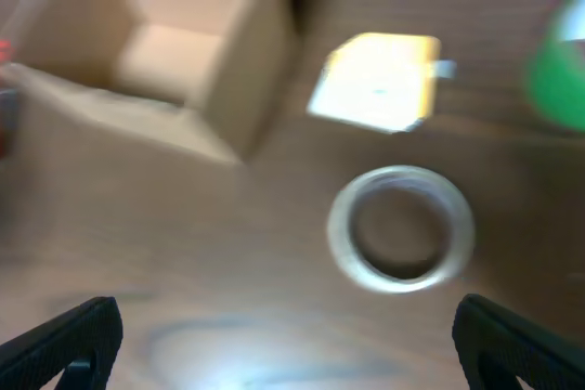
You point straight at the green roll after moving 20.4 centimeters right and 3.1 centimeters up.
The z-distance from the camera to the green roll is 24.0 centimeters.
